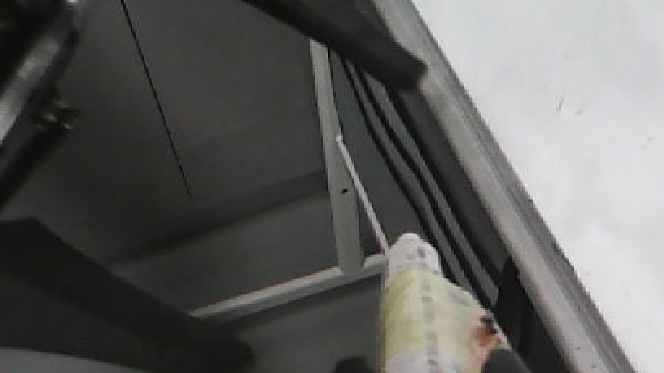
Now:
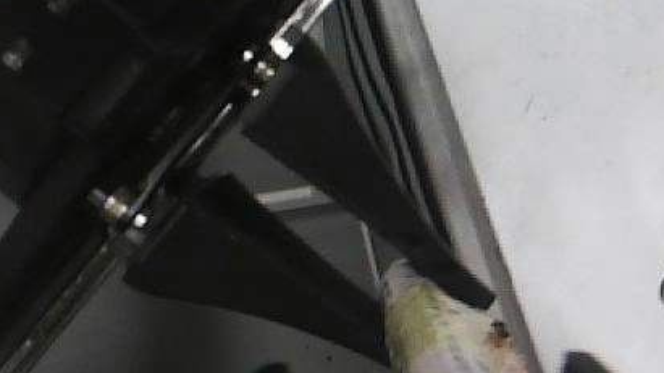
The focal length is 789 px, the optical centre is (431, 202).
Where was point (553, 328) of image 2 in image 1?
[623, 307]
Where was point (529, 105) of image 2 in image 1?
[561, 104]
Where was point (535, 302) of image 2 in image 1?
[601, 286]
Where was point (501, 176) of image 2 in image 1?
[545, 176]
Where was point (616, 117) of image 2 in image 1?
[649, 95]
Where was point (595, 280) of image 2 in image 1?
[657, 251]
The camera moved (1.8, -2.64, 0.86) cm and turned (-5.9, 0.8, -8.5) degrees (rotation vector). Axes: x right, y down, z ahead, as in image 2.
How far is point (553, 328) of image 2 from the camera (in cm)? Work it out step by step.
Match in image 1: (623, 307)
Lens distortion: small
Without the rotation = (623, 307) rotated by (5.9, -0.8, 8.5) degrees = (598, 251)
Shift in y = 251 - 328 = -77 px
Pixels from centre = 251 - 202 = 49 px
Depth = (focal length * move down - pixels from centre * move ahead) / shift = (789 * (-2.64) - 49 * 0.86) / (-77) = (-2082.96 - 42.14) / (-77) = -2125.1 / (-77) = 27.6 cm
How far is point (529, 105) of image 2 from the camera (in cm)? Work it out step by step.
Match in image 1: (561, 104)
Lens distortion: small
Without the rotation = (561, 104) rotated by (5.9, -0.8, 8.5) degrees = (571, 41)
Shift in y = 41 - 105 = -64 px
Pixels from centre = 41 - 202 = -161 px
Depth = (focal length * move down - pixels from centre * move ahead) / shift = (789 * (-2.64) - (-161) * 0.86) / (-64) = (-2082.96 - (-138.46)) / (-64) = -1944.5 / (-64) = 30.4 cm
